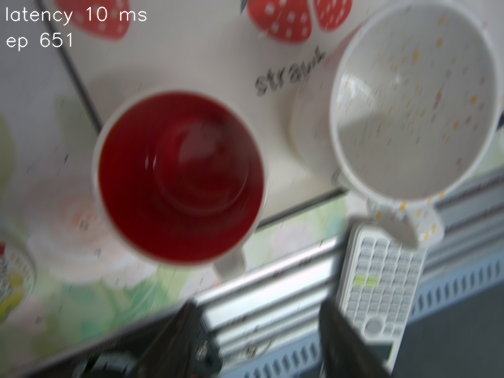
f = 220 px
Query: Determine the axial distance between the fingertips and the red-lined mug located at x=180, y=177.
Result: About 10.7 centimeters.
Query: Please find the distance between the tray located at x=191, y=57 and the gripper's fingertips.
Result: Something like 17.4 centimeters.
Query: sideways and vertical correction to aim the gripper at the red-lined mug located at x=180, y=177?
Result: 6.4 centimeters left and 1.4 centimeters up, roughly.
